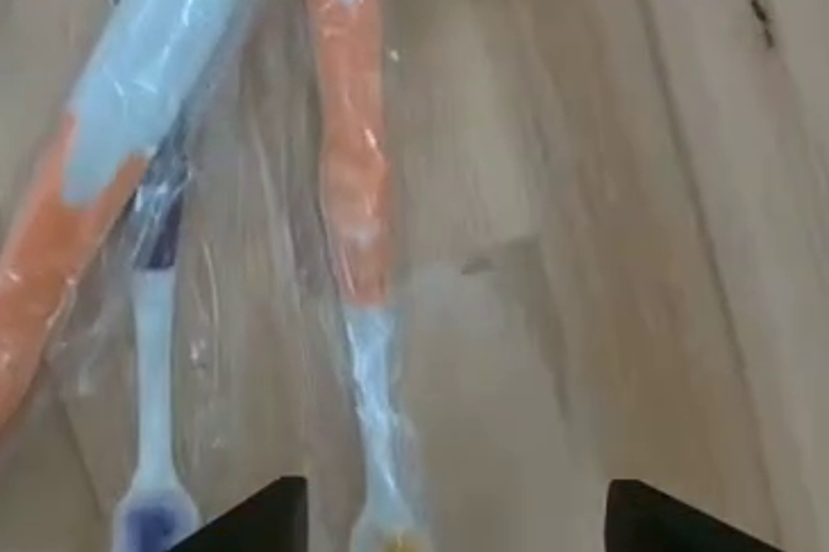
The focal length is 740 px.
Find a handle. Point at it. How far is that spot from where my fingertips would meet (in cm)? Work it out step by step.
Where the fingertips would meet: at (460, 509), depth: about 10.9 cm
Handle: at (355, 164), depth: about 12.5 cm
Ahead = object depth - fingertip depth = 12.5 - 10.9 = 1.6 cm
Right of the fingertips: about -1.6 cm
Down from the fingertips: about -5.6 cm
Total distance = sqrt(ahead^2 + right^2 + down^2) = sqrt(1.6^2 + (-1.6)^2 + (-5.6)^2) = 6.0 cm
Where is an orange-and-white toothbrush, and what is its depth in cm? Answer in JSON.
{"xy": [169, 26], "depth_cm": 10.6}
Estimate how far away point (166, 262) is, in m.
0.118
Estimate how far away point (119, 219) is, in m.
0.114
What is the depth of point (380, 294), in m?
0.128
